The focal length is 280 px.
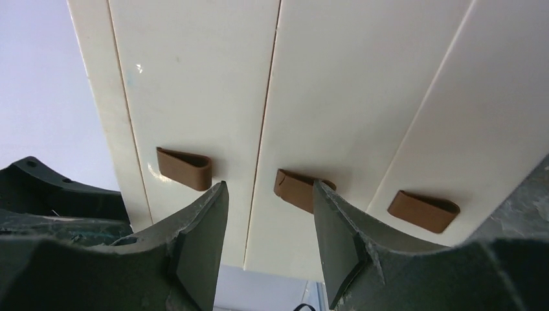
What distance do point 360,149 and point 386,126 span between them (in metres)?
0.019

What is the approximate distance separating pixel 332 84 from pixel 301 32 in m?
0.029

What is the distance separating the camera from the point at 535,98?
12.8cm

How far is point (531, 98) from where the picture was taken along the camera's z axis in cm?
12.8

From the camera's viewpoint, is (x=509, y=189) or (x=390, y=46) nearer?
(x=390, y=46)

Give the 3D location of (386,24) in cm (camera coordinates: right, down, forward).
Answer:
(4.8, -5.6, 11.8)

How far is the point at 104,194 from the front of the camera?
0.791 feet

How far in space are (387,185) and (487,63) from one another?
0.080 metres

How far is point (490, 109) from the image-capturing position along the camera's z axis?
0.134 m

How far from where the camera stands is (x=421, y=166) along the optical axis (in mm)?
159

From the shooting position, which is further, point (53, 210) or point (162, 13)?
point (53, 210)

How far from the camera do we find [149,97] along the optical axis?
15.2 cm

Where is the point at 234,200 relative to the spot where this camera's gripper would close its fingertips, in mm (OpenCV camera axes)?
(-26, 14, 46)

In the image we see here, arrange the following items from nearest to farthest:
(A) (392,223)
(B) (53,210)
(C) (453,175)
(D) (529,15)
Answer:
(D) (529,15)
(C) (453,175)
(A) (392,223)
(B) (53,210)

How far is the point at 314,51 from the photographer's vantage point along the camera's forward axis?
0.420ft

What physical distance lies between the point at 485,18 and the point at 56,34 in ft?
2.130

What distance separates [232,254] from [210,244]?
141 mm

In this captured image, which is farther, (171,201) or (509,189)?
(171,201)

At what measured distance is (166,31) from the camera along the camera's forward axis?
129 mm

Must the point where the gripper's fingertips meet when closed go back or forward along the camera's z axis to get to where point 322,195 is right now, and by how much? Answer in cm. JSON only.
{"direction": "back", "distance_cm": 2.5}

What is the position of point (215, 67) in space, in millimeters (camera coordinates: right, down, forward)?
(-28, -44, 136)

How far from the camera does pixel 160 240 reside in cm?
7.4

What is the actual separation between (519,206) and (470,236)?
0.143 ft

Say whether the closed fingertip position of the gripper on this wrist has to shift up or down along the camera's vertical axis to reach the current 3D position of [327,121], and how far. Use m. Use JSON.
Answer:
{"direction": "up", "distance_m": 0.035}

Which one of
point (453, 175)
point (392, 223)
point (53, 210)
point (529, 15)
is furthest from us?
point (53, 210)

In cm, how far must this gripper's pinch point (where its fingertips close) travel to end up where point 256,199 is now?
4.5

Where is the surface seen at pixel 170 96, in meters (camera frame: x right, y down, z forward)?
(-0.055, -0.032, 0.150)
